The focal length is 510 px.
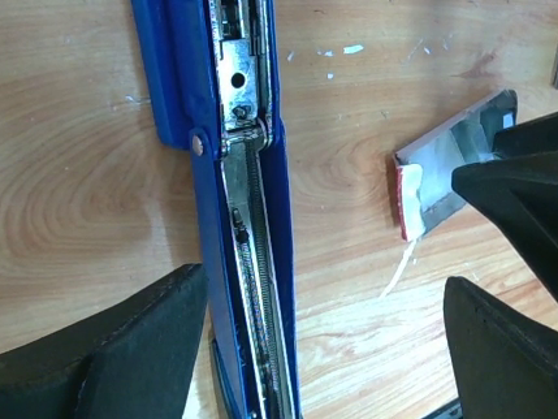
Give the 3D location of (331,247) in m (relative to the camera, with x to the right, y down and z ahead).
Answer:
(0.022, 0.016, 0.209)

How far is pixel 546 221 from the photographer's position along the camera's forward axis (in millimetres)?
172

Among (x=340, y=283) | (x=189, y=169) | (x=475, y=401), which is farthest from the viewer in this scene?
(x=340, y=283)

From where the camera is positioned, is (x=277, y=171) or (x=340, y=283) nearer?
(x=277, y=171)

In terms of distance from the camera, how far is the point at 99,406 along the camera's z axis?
84 mm

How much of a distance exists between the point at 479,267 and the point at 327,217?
0.120m

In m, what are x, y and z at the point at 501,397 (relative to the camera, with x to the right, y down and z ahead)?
(0.044, 0.037, 0.095)

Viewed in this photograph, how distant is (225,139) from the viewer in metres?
0.139

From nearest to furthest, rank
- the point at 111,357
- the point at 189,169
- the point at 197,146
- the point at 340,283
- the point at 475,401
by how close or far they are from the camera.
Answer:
the point at 111,357, the point at 475,401, the point at 197,146, the point at 189,169, the point at 340,283

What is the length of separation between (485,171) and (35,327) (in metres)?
0.163

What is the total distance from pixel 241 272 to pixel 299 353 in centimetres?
7.8

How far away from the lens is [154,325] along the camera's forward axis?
108mm

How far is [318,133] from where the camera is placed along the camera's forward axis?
0.187 m

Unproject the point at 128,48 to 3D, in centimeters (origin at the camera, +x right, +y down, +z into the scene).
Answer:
(-4.1, -4.4, 14.5)

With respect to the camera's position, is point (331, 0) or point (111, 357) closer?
point (111, 357)

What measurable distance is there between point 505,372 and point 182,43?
10.9cm

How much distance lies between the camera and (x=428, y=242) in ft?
0.797

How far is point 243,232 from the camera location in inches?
6.11

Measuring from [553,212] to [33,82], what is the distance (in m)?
0.166

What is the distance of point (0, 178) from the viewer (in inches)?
5.47

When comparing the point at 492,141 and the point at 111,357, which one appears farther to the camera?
the point at 492,141

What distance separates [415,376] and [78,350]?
0.751 ft

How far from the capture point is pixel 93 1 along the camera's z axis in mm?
136
